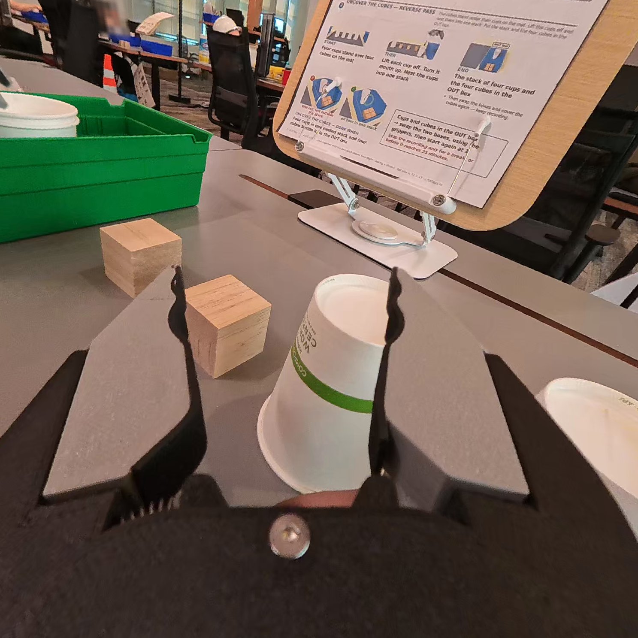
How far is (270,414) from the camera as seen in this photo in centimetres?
22.0

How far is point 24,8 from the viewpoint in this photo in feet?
11.88

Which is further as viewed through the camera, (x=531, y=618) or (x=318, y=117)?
(x=318, y=117)

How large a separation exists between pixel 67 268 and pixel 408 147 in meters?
0.38

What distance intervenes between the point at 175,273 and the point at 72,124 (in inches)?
13.82

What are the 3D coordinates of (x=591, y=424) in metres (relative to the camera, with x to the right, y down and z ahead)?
(0.108, 0.041, 0.154)

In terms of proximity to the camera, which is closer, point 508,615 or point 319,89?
point 508,615

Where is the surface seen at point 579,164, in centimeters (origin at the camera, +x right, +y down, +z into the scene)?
(85.0, -52.0, 120.3)

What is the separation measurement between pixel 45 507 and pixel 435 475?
67 millimetres

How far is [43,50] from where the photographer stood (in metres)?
4.05

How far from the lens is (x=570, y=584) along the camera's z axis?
2.15 inches

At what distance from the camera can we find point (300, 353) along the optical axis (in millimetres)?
177

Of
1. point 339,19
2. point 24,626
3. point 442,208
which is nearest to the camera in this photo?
point 24,626

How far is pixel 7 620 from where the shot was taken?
0.04 m

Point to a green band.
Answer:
[324,389]

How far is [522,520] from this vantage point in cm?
6.1

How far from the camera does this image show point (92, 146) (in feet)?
1.06

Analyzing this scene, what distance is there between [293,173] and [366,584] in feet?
2.58
